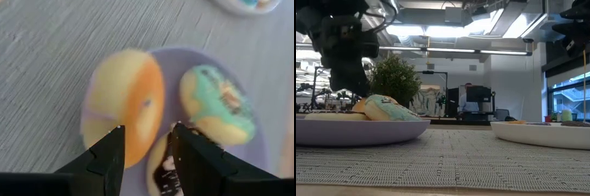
Relative to my fingers, the lilac plate located at column 260, row 147 is on my right.
From the end effector fingertips to the orange-iced donut located at column 126, row 107 it is 2 centimeters.
The picture puts the lilac plate located at column 260, row 147 at a depth of 27 centimeters.
